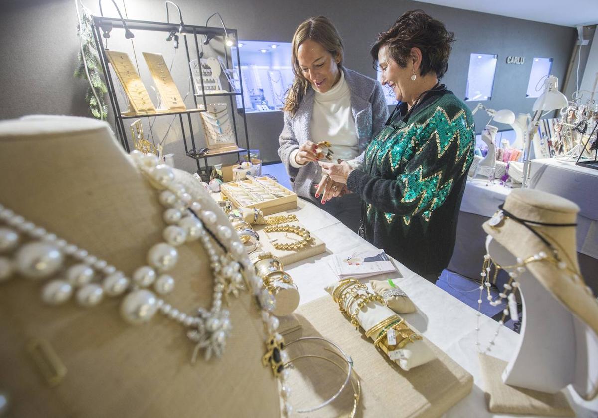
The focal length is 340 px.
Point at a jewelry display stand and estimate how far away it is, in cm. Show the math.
Pixel: (290, 254)
Edges: (259, 238), (325, 252)
Apparent size = √((325 − 259)² + (252 − 238)²) = 67 px
Real size ≈ 15.9 cm
Distance = focal length × real size / apparent size = 340 × 15.9 / 67 = 80.7 cm
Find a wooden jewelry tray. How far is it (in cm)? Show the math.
Pixel: (260, 195)
Edges: (221, 188), (296, 201)
Apparent size = √((296 − 221)² + (201 − 188)²) = 76 px
Real size ≈ 24.5 cm
Distance = focal length × real size / apparent size = 340 × 24.5 / 76 = 109.6 cm
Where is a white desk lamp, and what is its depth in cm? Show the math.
Pixel: (538, 107)
Edges: (521, 186), (556, 77)
Apparent size = √((556 − 521)² + (186 − 77)²) = 114 px
Real size ≈ 41.9 cm
Distance = focal length × real size / apparent size = 340 × 41.9 / 114 = 125.0 cm
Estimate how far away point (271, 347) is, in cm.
39.5
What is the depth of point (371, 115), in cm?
108.9
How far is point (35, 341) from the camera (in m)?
0.291
